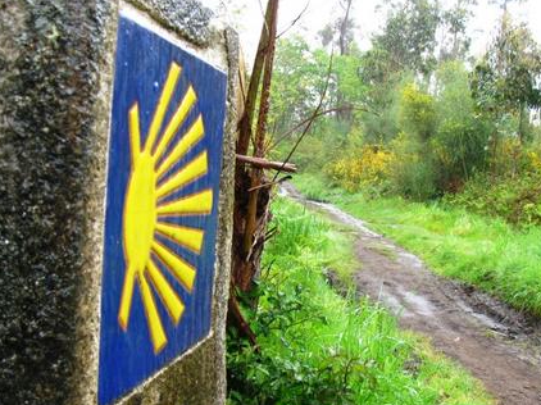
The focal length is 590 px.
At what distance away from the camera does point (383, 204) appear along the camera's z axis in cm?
1506

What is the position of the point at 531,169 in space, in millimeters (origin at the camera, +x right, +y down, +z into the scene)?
(5472, -683, 12360)

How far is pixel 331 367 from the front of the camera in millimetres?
2514

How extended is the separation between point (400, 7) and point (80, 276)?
29.2 m

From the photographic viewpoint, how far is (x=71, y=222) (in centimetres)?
80

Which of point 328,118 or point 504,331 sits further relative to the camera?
point 328,118

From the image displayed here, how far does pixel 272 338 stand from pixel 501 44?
1211 cm

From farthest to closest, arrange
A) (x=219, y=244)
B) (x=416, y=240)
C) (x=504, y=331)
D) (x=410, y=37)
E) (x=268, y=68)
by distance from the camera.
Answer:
1. (x=410, y=37)
2. (x=416, y=240)
3. (x=504, y=331)
4. (x=268, y=68)
5. (x=219, y=244)

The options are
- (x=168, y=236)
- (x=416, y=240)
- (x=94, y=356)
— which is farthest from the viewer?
(x=416, y=240)

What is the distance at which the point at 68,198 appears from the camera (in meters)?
0.80

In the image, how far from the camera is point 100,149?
840 millimetres

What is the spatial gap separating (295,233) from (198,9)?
5659mm

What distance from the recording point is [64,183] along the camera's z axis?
800mm

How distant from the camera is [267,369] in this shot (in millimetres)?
2316

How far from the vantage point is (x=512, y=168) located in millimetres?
12802

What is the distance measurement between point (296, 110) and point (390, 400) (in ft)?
78.6

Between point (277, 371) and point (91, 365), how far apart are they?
158 cm

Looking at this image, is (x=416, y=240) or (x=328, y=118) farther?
(x=328, y=118)

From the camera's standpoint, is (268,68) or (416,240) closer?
(268,68)

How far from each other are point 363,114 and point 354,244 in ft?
46.0

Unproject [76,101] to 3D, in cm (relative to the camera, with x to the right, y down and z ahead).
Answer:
(-26, -14, 81)

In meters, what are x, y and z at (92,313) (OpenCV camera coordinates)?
(-0.25, 0.16, 0.84)

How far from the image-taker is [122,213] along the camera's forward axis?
92 cm
